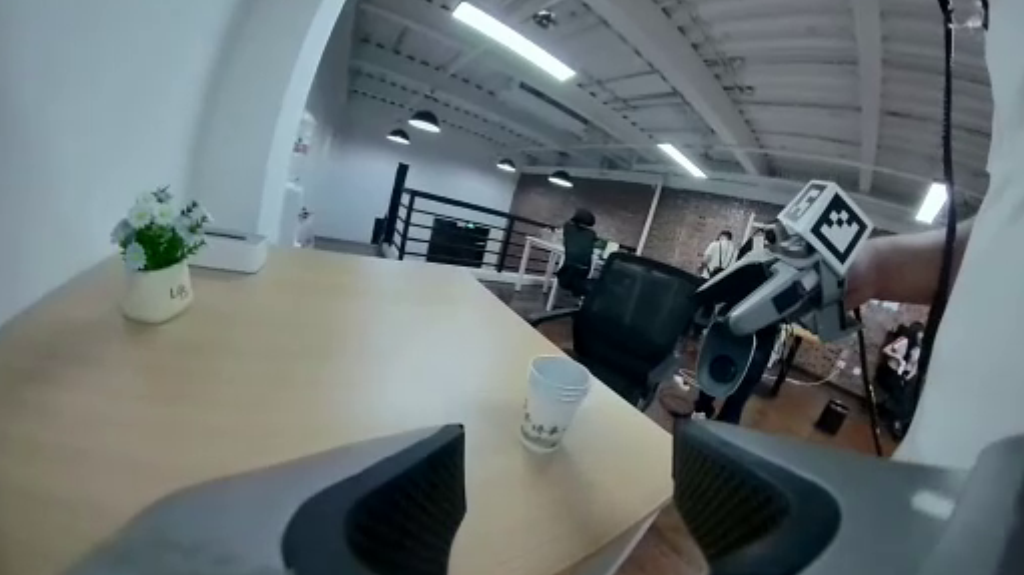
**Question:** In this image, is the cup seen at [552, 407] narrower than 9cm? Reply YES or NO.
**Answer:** YES

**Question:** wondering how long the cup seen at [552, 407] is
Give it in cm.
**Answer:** Probably 11.9cm.

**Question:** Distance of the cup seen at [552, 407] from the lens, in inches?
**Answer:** The depth is 12.6in.

